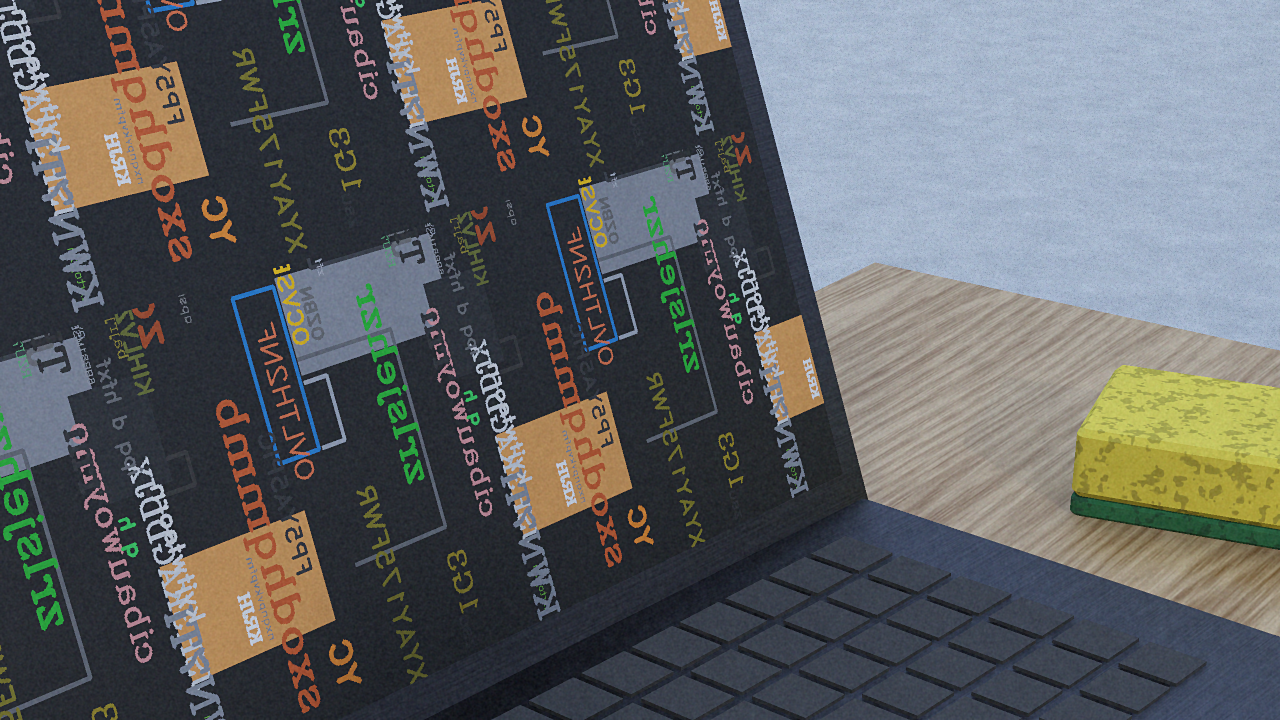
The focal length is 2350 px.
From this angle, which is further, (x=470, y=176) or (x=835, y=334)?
(x=835, y=334)

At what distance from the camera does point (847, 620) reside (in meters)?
0.606

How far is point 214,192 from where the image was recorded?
0.527m

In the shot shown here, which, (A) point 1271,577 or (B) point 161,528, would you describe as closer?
(B) point 161,528

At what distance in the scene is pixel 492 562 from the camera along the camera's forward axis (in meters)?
0.574

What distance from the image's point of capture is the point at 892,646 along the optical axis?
592 mm

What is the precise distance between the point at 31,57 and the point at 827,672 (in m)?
0.239

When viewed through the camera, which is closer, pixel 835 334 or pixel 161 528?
pixel 161 528

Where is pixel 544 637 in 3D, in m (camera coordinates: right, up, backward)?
(-0.024, -0.069, -0.585)

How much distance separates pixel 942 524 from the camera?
66.7 cm

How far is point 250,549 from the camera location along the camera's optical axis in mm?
522

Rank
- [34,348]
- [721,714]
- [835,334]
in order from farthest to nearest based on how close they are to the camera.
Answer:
[835,334] → [721,714] → [34,348]

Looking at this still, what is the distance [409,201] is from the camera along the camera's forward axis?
0.569m

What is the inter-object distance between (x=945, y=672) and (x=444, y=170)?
17.5cm

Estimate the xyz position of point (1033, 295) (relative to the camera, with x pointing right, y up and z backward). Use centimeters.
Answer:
(48.7, 8.0, -290.6)

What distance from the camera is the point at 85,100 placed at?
0.505m

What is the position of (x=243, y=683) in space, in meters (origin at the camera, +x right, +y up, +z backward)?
(-0.087, -0.071, -0.517)

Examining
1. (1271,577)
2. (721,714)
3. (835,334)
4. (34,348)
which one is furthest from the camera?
(835,334)

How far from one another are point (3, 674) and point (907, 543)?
0.890ft

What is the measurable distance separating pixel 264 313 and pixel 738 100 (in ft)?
0.602

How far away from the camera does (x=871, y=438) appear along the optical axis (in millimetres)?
759

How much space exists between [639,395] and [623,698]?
0.090m

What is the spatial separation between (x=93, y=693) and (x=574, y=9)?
0.752ft
